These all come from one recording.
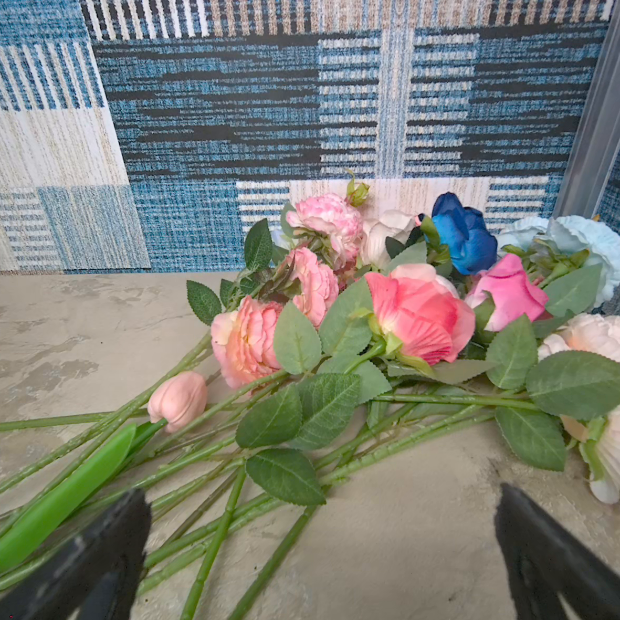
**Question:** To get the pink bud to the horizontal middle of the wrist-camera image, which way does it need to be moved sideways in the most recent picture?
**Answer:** Right.

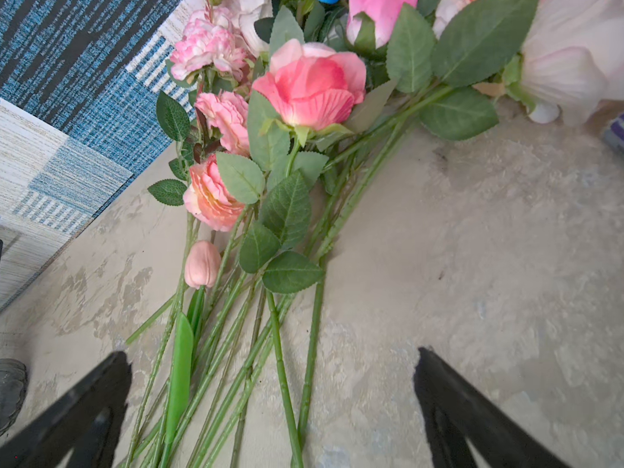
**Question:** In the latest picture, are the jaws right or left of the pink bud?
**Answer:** Right.

